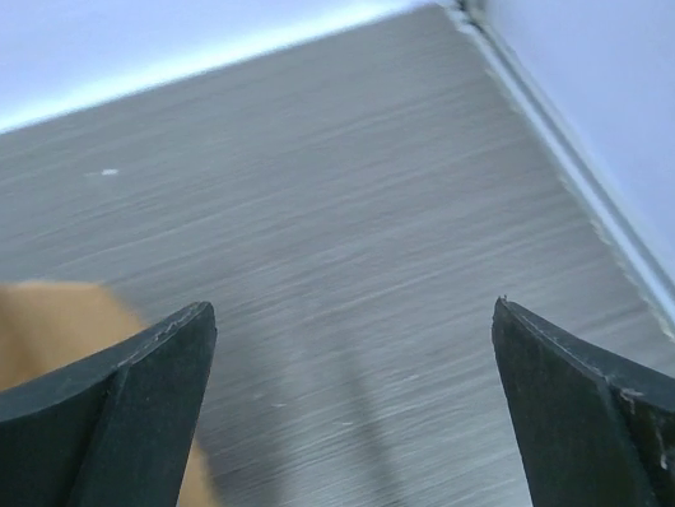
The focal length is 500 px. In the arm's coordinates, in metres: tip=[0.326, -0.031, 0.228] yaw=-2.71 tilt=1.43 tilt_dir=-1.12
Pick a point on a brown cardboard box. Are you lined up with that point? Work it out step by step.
Brown cardboard box: at (24, 330)
Where the gripper would land if lowered vertically: (384, 448)
Offset right in the picture ≈ -0.176 m
Offset up in the picture ≈ 0.035 m
Picture right, in the arm's axes = (cos(yaw), sin(yaw)) = (cos(-2.71), sin(-2.71)) = (-0.908, -0.418)
Picture up, in the arm's axes = (-sin(yaw), cos(yaw)) = (0.418, -0.908)
Move = offset right * picture right + offset up * picture up = -0.176 * (-0.908, -0.418) + 0.035 * (0.418, -0.908) = (0.174, 0.042) m
New position = tip + move = (0.326, -0.031) + (0.174, 0.042) = (0.500, 0.011) m
Distance to move = sqrt(0.174^2 + 0.042^2) = 0.179 m
Lined up (within 0.02 m)? 0.179 >= 0.02, so no
